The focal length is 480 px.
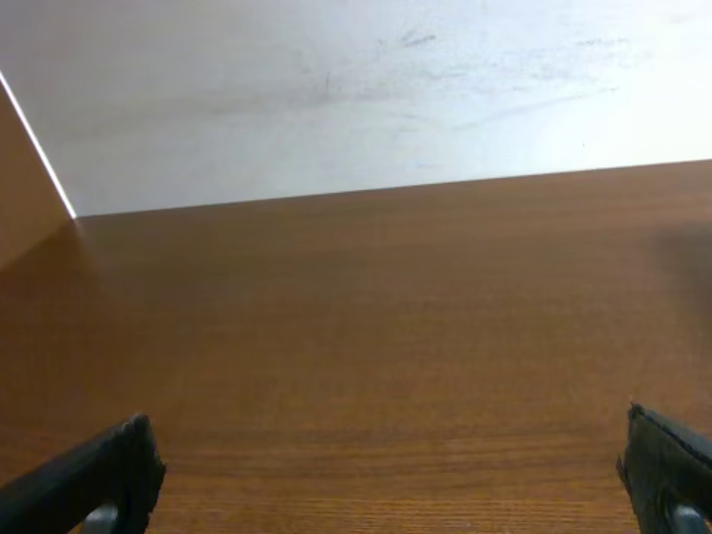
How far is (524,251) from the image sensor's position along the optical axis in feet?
1.453

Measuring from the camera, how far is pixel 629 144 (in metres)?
0.550

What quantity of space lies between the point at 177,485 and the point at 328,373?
11.7 centimetres

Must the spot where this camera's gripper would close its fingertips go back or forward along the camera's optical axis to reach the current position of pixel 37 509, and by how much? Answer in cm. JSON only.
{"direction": "back", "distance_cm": 2.8}

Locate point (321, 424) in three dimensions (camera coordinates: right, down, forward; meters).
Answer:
(-0.022, 0.102, 0.313)

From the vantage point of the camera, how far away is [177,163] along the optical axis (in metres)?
0.670

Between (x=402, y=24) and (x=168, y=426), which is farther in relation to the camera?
(x=402, y=24)

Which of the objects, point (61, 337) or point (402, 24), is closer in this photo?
point (61, 337)

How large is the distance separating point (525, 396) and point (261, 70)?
47.9 centimetres

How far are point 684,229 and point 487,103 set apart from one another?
0.838 feet

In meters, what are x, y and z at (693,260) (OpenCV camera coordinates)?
(0.286, -0.006, 0.383)

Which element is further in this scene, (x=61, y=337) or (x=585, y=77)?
(x=585, y=77)

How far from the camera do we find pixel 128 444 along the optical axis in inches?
3.46

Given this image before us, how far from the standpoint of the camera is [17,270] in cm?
61.4

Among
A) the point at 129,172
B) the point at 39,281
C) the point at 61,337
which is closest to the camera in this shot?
the point at 61,337

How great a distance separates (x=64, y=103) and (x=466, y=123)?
20.38 inches

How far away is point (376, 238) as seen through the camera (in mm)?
520

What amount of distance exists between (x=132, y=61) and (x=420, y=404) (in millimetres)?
547

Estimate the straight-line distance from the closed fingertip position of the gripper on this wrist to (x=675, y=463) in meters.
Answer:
0.050

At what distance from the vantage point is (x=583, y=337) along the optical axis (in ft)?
1.090

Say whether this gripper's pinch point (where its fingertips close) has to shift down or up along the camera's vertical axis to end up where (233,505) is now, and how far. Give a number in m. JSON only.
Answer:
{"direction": "down", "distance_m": 0.100}

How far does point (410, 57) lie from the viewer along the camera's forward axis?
54.5 centimetres

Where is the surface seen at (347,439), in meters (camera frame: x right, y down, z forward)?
(-0.004, 0.107, 0.298)

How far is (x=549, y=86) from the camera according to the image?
20.98 inches

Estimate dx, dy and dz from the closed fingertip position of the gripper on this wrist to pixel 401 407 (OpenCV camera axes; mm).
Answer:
(23, 57, 217)

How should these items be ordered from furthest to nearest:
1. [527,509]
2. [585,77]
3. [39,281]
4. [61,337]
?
[39,281]
[585,77]
[61,337]
[527,509]

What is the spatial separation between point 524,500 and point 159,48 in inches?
24.00
